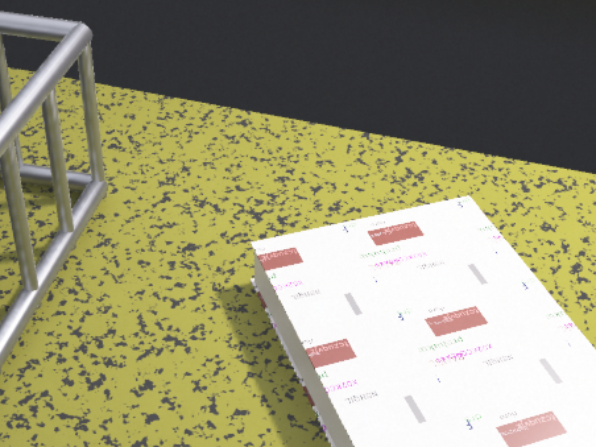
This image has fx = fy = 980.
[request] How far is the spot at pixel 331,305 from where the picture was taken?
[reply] 0.477 meters.
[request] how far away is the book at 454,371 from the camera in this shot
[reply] 0.447 meters.
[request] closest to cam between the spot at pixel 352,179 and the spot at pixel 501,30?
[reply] The spot at pixel 352,179.
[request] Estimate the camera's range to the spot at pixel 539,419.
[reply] 0.427 meters.
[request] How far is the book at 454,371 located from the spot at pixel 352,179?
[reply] 0.183 meters.
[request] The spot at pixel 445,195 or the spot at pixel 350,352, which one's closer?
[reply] The spot at pixel 350,352.
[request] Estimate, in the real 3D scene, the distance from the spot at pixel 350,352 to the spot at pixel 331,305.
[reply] 0.032 meters.
